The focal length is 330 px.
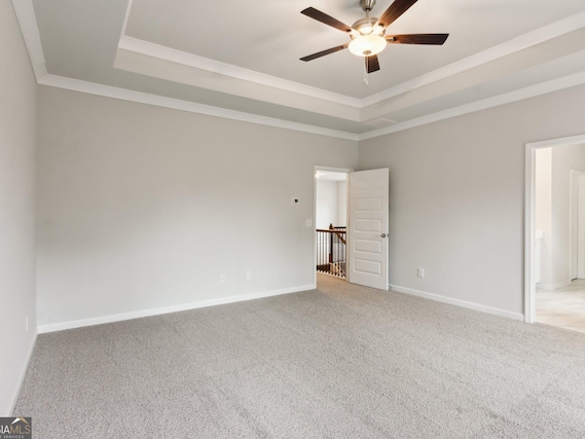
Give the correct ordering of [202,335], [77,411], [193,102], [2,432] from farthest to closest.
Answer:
[193,102]
[202,335]
[77,411]
[2,432]

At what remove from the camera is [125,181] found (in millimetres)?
4052

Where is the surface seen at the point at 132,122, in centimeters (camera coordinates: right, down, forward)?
(-196, -118, 408)

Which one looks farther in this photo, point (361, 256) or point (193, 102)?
point (361, 256)

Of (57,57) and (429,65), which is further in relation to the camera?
(429,65)

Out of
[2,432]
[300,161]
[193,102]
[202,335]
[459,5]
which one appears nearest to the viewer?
[2,432]

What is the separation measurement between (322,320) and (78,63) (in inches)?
149

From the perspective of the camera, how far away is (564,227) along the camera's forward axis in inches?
235

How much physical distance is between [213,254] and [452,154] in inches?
144

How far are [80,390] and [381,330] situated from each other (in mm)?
2829

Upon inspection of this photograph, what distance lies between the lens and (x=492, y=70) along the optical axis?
3.64m

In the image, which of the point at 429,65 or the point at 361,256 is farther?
the point at 361,256

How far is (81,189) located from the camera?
379cm

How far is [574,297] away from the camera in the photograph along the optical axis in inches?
199

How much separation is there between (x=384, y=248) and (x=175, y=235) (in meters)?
3.26

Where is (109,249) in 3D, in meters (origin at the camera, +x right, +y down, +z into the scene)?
(-2.17, 0.35, 3.96)

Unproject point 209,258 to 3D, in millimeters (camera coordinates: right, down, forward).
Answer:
(-1160, 545, 4642)

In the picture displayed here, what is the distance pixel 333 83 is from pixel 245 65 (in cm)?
127

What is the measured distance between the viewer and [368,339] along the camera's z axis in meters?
3.41

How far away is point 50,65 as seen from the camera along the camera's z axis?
336cm

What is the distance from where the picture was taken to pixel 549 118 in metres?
3.72

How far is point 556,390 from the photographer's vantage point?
2.43 metres

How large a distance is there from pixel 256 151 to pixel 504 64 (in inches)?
128
